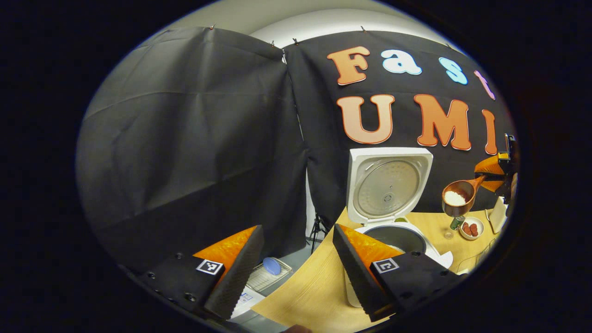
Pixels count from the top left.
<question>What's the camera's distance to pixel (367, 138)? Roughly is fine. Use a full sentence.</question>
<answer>Pixel (367, 138) appears at a camera distance of 29 in.</answer>
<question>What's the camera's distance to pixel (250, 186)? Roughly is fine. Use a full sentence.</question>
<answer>Pixel (250, 186) appears at a camera distance of 25 in.</answer>
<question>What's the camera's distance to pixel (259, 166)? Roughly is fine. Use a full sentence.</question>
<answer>Pixel (259, 166) appears at a camera distance of 27 in.</answer>
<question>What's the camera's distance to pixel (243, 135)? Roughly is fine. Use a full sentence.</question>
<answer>Pixel (243, 135) appears at a camera distance of 23 in.</answer>
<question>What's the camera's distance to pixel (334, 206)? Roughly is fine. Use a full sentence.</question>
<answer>Pixel (334, 206) appears at a camera distance of 42 in.</answer>
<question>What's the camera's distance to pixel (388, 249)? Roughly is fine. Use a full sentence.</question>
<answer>Pixel (388, 249) appears at a camera distance of 3 in.</answer>
